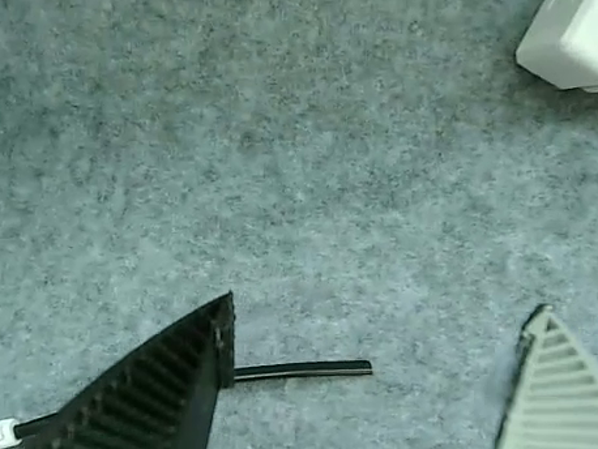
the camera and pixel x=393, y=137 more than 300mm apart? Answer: no
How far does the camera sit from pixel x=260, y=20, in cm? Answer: 18.8cm
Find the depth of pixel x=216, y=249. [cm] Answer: 19.9cm
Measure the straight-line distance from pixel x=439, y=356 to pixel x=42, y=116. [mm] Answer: 156mm
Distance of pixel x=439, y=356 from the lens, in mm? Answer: 205mm
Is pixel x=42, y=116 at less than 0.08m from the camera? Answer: no
